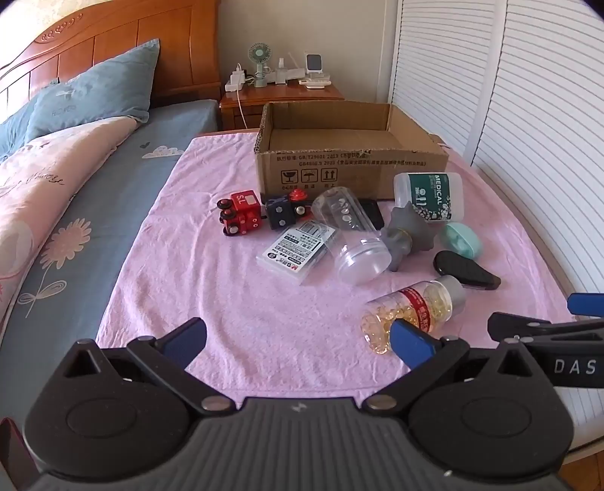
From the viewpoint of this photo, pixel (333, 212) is 27.3 cm away.
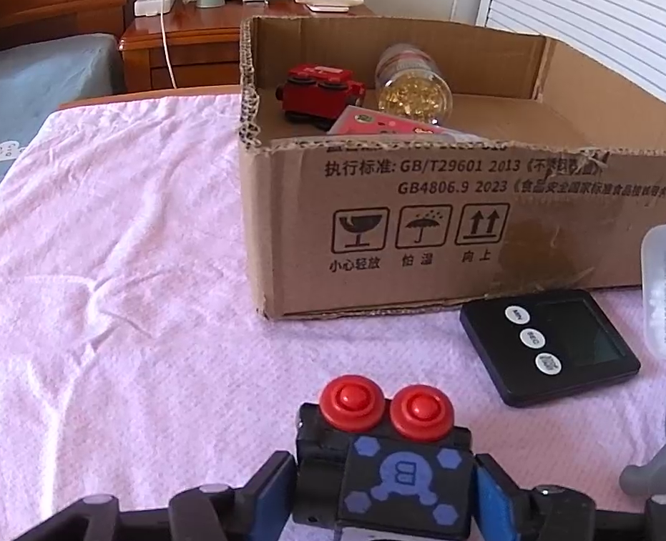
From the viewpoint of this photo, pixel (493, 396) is 19.2 cm away.
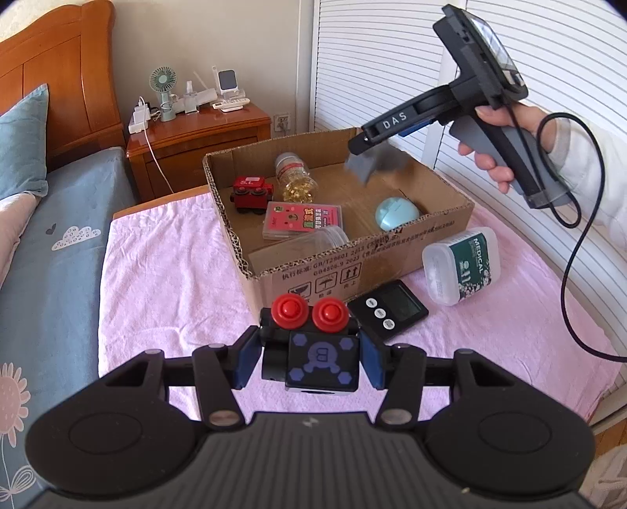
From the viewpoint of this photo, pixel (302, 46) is 105.1 cm away.
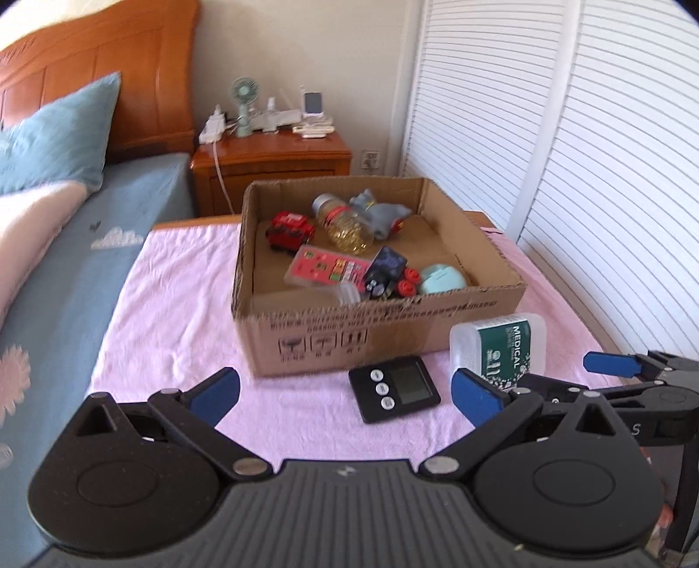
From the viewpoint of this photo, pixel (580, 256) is 51.5 cm away.
